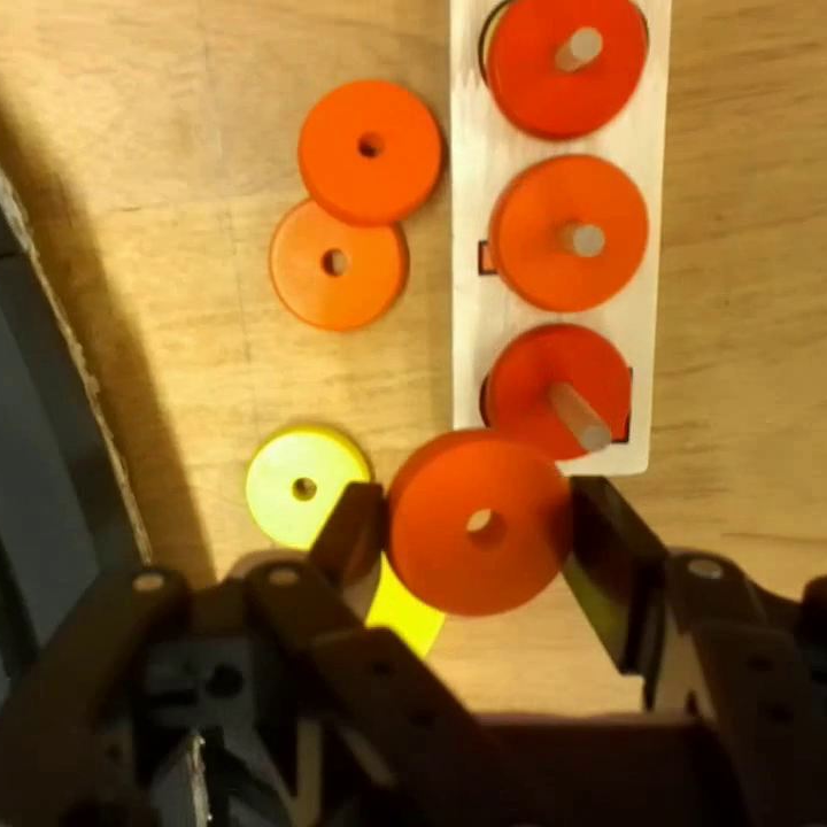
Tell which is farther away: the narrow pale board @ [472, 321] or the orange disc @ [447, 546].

the narrow pale board

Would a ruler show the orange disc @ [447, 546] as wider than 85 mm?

no

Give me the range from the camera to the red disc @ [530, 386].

0.220 m

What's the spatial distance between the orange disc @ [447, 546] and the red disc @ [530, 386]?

0.077 m

